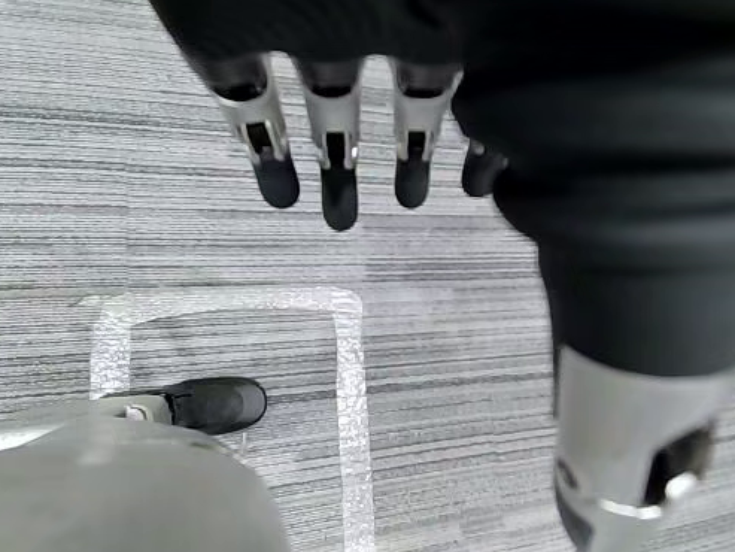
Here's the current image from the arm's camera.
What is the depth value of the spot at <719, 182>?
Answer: 4.4 centimetres
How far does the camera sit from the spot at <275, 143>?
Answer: 14.9 centimetres
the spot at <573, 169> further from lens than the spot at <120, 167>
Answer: nope
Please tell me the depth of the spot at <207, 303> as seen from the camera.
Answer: 55.2 centimetres
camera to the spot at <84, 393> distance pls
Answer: 50.7 centimetres
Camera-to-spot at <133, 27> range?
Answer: 58.6 centimetres
